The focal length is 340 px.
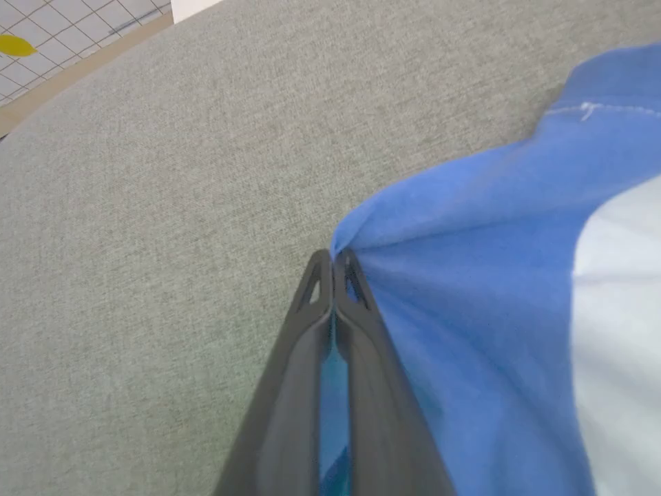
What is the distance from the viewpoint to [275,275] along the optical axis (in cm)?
12.8

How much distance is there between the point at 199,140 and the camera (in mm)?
153

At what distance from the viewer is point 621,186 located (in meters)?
0.105

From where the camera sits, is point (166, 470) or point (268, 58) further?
point (268, 58)

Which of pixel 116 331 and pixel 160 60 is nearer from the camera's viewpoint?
pixel 116 331

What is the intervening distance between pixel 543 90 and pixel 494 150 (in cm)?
2.8

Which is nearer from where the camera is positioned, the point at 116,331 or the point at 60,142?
the point at 116,331

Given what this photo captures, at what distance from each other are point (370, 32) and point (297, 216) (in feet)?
0.285

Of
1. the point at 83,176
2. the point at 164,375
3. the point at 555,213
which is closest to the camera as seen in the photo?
the point at 555,213

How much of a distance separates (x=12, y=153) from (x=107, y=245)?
0.432 ft

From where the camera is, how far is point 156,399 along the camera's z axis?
133mm

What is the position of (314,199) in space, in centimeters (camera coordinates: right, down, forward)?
(-0.6, -1.9, 13.0)

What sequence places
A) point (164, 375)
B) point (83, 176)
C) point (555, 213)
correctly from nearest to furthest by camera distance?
point (555, 213)
point (164, 375)
point (83, 176)

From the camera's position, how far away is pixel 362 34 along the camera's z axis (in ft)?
0.465

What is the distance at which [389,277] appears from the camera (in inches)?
4.55

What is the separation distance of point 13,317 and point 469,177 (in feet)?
0.766

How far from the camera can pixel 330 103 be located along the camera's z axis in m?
0.137

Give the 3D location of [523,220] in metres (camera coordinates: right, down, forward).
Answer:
(0.064, -0.009, 0.112)

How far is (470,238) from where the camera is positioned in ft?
0.376

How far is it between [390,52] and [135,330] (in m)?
0.159

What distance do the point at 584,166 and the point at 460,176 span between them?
3.6cm

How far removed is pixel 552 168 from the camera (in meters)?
0.104

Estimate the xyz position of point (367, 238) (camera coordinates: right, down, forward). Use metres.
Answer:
(0.012, -0.004, 0.114)
